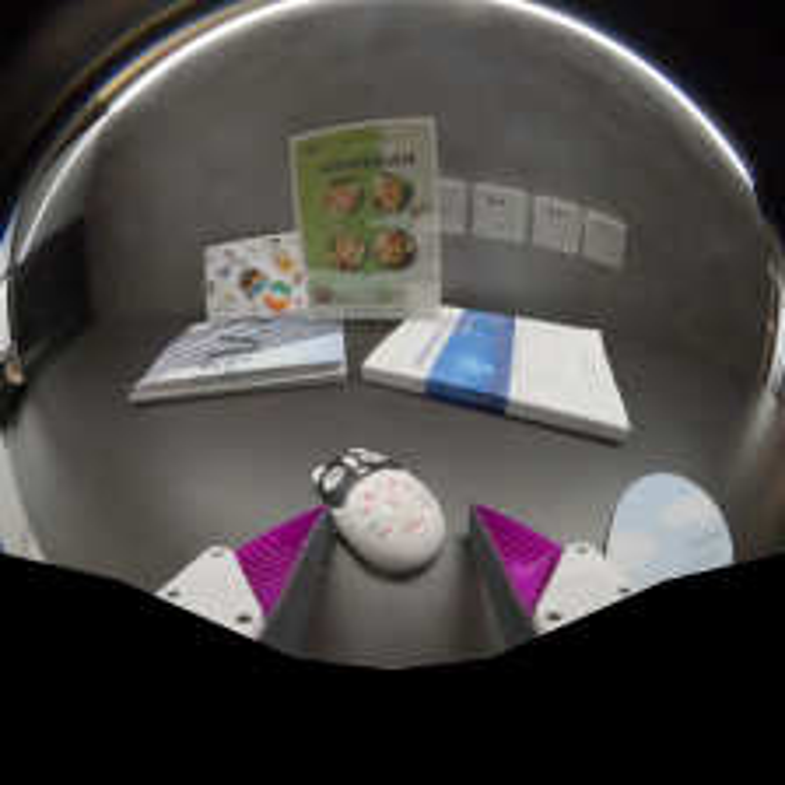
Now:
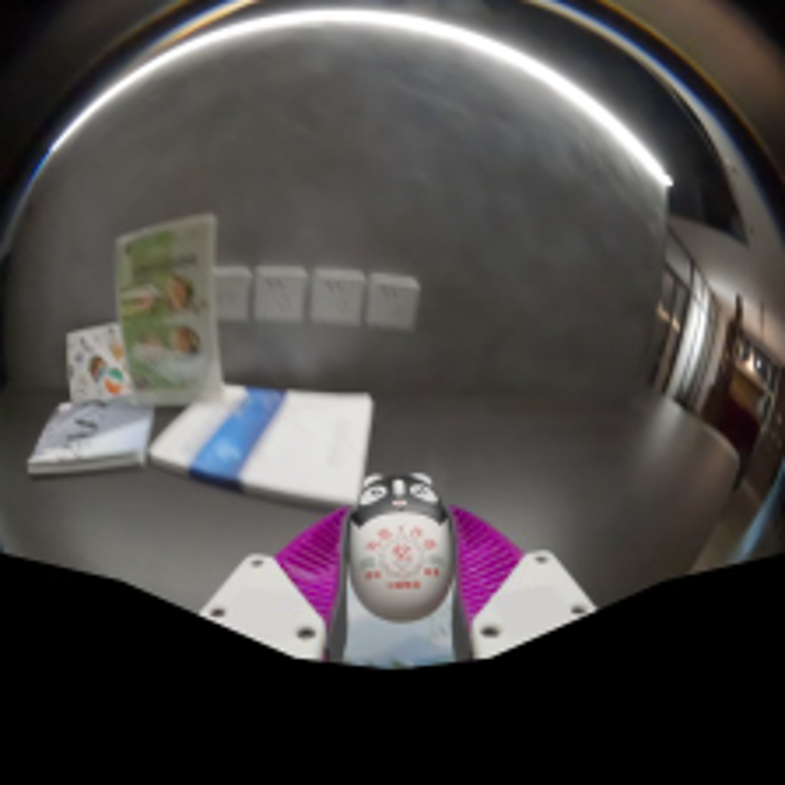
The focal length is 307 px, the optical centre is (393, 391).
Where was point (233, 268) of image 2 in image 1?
[446, 180]
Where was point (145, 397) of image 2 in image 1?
[328, 312]
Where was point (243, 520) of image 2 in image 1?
[514, 446]
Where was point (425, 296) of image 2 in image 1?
[631, 239]
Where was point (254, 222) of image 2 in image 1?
[466, 138]
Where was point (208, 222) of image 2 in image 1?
[428, 123]
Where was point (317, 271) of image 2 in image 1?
[535, 195]
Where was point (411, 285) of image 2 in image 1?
[620, 226]
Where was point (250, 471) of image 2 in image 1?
[513, 388]
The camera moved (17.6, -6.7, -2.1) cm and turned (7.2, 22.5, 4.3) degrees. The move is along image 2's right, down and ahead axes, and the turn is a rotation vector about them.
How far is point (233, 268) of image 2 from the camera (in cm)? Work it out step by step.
In image 1: (446, 180)
Lens distortion: too large to triangulate
Depth by eye ≈ 45.6 cm
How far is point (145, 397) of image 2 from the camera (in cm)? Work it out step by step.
In image 1: (328, 312)
Lens distortion: too large to triangulate
Depth by eye ≈ 43.0 cm
